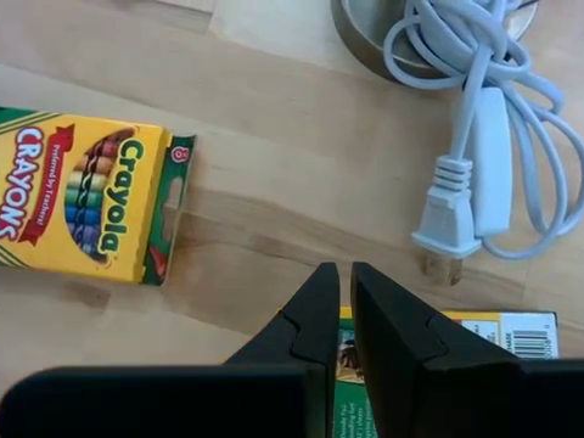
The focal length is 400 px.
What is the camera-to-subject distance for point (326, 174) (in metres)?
0.185

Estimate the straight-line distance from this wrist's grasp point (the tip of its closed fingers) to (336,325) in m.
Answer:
0.029

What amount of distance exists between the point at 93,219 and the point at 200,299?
0.057m

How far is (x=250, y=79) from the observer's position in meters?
0.196

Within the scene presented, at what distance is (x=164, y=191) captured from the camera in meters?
0.183

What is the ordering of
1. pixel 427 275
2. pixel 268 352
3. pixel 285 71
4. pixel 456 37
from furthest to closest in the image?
pixel 285 71 > pixel 427 275 > pixel 456 37 > pixel 268 352

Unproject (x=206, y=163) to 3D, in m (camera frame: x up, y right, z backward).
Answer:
(0.026, -0.040, -0.190)

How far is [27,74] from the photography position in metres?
0.203

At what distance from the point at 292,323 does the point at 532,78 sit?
0.458 feet

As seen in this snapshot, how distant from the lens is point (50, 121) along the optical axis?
18.6 cm

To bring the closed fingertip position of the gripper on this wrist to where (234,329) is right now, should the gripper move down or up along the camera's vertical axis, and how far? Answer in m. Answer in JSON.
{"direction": "down", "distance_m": 0.030}

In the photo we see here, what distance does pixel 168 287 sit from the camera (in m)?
0.181

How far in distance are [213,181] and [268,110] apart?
0.043m

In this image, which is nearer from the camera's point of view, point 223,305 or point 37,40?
point 223,305

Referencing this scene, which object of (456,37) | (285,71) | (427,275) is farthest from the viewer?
(285,71)

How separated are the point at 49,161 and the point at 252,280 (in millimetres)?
105

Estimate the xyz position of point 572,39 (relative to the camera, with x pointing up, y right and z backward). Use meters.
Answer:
(0.089, 0.139, -0.189)

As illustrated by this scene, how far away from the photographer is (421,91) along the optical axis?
0.621 feet

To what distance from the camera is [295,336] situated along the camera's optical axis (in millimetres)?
67

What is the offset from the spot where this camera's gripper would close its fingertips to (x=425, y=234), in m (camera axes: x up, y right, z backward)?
(0.012, 0.038, -0.053)

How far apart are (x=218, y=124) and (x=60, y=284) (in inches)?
3.99

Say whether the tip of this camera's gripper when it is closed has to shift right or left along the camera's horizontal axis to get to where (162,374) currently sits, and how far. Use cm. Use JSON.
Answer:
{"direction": "left", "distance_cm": 2.8}

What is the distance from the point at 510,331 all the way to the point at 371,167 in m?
0.091

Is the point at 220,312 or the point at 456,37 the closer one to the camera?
the point at 456,37

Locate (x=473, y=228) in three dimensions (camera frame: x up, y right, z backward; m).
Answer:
(-0.004, 0.071, -0.152)

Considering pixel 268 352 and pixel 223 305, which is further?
pixel 223 305

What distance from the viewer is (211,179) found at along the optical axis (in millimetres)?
188
